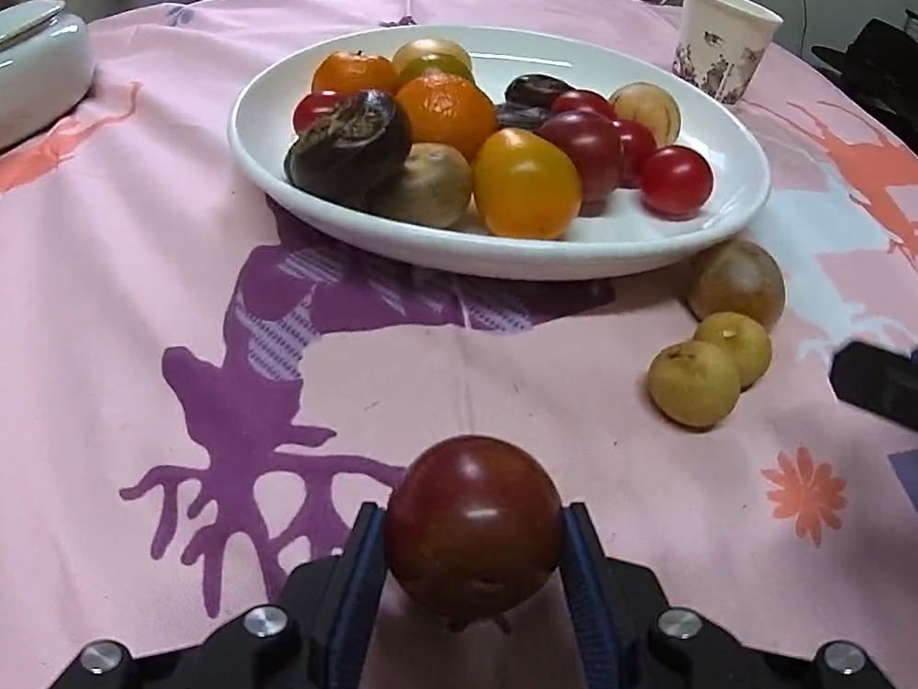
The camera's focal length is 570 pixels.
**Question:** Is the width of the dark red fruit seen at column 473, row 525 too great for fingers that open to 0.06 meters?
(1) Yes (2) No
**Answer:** 2

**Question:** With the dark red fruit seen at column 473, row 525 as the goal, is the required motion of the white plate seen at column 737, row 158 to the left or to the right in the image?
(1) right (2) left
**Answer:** 2

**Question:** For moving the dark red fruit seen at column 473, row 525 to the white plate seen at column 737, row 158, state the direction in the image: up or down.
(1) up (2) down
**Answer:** 1

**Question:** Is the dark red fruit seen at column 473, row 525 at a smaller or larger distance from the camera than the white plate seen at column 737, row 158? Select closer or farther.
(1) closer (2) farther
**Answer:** 1

